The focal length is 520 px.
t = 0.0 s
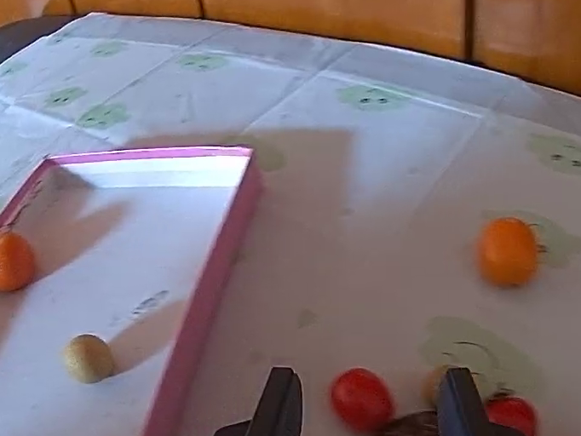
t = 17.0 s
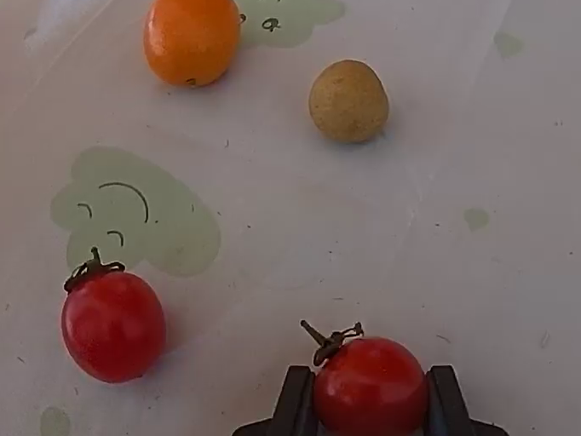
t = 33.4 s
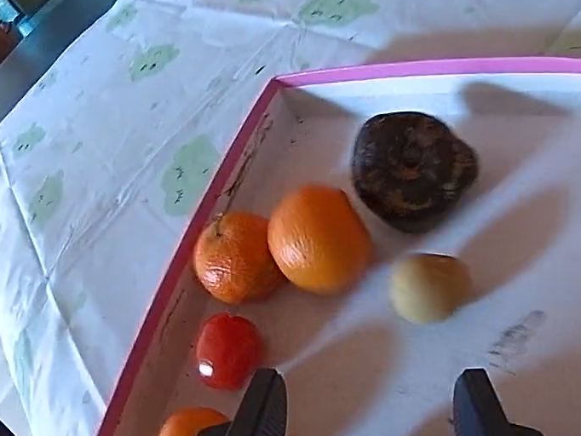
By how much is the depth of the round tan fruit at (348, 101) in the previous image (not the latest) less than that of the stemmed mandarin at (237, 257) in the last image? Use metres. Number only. 0.060
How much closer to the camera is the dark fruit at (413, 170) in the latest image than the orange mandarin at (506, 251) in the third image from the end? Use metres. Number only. 0.076
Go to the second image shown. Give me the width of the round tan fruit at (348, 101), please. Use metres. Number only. 0.024
